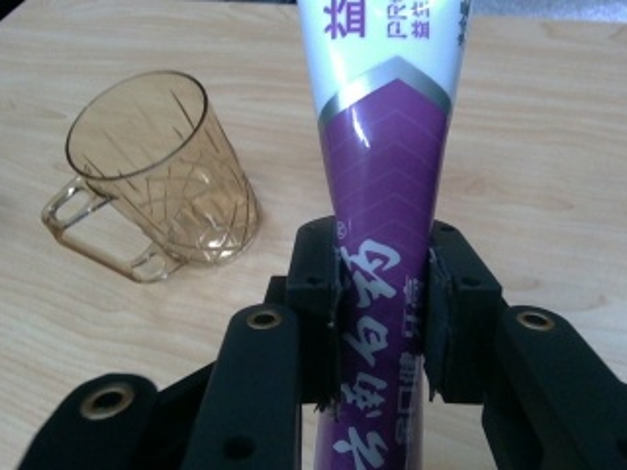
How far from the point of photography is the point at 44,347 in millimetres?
280

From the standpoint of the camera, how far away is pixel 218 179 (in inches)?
9.34

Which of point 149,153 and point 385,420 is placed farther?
point 149,153

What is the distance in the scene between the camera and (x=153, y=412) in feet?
0.19

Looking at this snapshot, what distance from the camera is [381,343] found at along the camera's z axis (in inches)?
3.38

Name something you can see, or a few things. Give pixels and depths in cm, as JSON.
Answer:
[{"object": "purple-and-white plastic toothpaste tube", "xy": [379, 196], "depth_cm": 8.2}]

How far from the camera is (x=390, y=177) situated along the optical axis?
0.265 ft

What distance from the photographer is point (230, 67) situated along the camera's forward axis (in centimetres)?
40.5

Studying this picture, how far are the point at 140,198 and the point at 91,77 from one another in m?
0.31

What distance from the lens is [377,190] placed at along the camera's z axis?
8.2 centimetres

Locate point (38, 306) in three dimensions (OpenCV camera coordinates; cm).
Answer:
(-18.8, 4.9, 29.9)

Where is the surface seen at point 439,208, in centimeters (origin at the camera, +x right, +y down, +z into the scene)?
(8.2, -1.7, 27.3)

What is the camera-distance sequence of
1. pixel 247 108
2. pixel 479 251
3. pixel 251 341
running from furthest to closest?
pixel 247 108 → pixel 479 251 → pixel 251 341

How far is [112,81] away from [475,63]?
0.35 meters

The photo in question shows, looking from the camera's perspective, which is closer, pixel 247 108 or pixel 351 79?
pixel 351 79

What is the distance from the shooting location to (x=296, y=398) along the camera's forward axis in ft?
0.19

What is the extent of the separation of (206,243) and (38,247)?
15.8 cm

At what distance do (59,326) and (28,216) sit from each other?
4.65 inches
